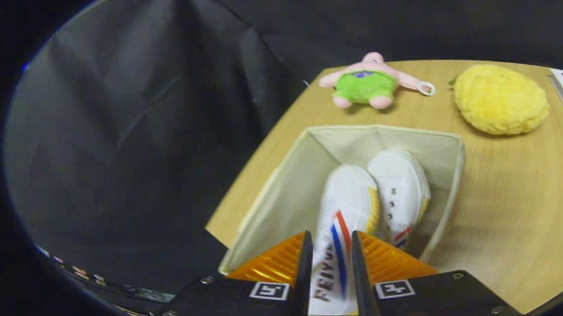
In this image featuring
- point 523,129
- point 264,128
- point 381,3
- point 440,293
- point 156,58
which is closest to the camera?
point 440,293

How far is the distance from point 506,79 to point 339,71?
0.365 metres

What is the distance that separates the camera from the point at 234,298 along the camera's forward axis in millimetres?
71

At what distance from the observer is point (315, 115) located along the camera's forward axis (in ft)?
1.994

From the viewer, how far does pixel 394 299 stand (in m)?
0.058

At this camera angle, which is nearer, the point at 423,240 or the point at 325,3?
the point at 423,240

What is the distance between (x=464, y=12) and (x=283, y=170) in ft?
2.141

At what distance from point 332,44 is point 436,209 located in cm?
73.4

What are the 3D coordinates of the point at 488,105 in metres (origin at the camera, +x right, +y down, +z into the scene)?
(0.300, -0.095, 0.222)

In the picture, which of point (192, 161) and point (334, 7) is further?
point (192, 161)

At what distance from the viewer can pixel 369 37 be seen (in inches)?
23.83

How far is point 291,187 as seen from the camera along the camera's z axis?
0.975ft

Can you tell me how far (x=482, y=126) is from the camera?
23.8 centimetres

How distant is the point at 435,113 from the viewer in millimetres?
361

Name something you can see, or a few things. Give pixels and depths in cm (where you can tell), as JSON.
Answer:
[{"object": "round yellow plush", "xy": [500, 99], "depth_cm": 20.6}, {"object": "wooden table", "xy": [524, 218]}, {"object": "cream fabric storage box", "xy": [286, 194]}]

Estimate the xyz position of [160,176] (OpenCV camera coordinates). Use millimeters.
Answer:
(-489, 83, 810)

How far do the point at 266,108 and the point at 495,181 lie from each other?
917mm

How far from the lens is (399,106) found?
0.431 metres
